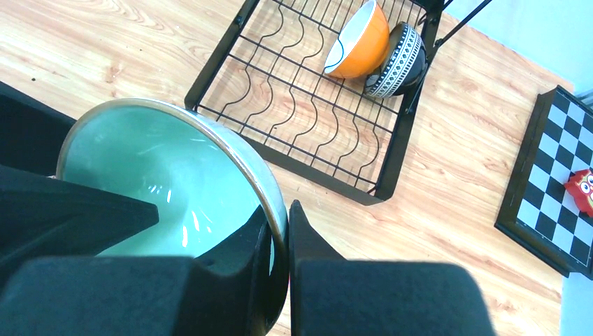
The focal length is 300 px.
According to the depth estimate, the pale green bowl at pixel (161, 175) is 155 millimetres from the camera.
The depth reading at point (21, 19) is 398 millimetres.
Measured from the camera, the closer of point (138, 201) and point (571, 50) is point (138, 201).
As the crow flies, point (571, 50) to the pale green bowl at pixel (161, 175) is 787 millimetres.
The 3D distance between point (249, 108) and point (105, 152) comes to 315 millimetres.
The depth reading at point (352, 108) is 486 millimetres.
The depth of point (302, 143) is 452 millimetres.
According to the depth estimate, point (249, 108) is 444 millimetres from the camera.
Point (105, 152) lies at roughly 139 millimetres from the camera.
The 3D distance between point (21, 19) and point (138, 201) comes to 438 millimetres.
